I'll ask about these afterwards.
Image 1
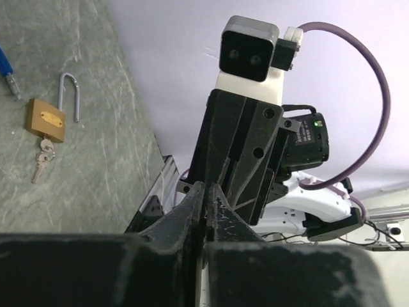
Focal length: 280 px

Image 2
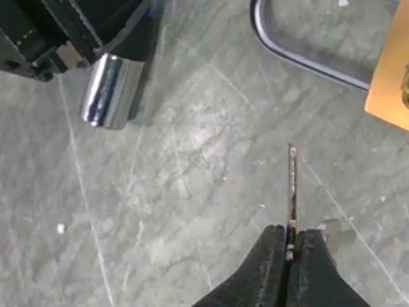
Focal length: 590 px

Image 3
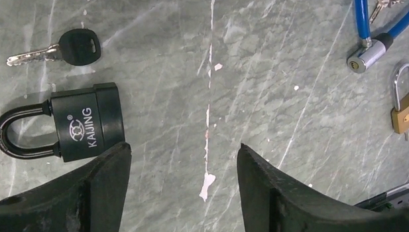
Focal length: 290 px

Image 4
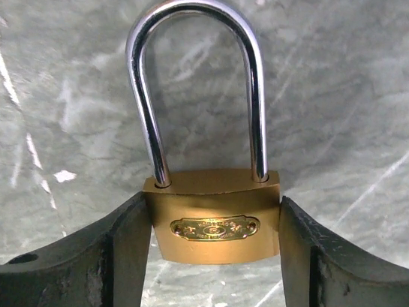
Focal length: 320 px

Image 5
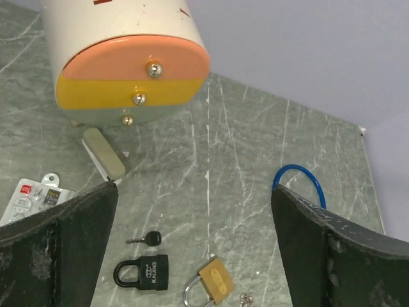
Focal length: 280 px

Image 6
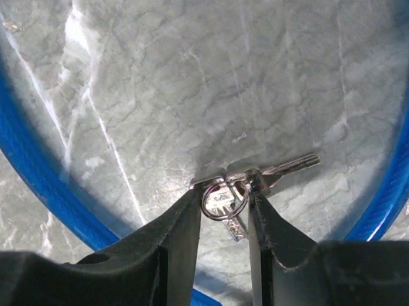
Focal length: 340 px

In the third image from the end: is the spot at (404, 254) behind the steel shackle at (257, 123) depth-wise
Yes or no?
yes

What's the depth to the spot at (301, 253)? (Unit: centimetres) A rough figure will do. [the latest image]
8 cm

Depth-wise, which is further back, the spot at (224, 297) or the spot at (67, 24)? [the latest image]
the spot at (224, 297)

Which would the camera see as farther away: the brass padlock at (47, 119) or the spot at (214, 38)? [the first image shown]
the spot at (214, 38)

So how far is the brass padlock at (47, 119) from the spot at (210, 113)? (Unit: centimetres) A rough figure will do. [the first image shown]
27 cm

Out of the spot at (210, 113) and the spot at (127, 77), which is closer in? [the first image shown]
the spot at (210, 113)

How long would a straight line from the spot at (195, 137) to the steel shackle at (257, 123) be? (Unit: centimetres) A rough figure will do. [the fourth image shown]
3 cm

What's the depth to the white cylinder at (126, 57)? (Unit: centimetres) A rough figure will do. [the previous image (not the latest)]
35 cm

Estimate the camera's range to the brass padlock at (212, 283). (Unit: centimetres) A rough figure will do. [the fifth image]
50 cm

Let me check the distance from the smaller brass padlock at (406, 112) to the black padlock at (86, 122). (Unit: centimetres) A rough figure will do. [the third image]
47 cm

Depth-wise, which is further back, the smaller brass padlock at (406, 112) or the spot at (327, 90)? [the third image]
the smaller brass padlock at (406, 112)

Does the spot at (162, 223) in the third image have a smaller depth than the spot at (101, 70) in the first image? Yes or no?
yes

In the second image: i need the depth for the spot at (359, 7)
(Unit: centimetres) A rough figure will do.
25 cm

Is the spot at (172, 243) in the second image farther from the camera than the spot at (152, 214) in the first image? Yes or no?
no

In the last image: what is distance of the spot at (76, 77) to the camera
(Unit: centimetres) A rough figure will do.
14 cm

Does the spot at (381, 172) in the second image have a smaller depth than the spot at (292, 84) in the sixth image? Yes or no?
no

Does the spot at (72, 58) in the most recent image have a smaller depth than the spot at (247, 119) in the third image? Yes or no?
yes

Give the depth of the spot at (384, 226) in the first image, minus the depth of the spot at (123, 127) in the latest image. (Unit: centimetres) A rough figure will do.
65 cm

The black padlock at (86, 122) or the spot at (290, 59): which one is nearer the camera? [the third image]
the black padlock at (86, 122)

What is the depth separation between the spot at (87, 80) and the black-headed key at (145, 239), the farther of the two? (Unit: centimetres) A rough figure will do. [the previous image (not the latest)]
13 cm

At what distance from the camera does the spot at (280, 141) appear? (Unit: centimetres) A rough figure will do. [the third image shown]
35 cm

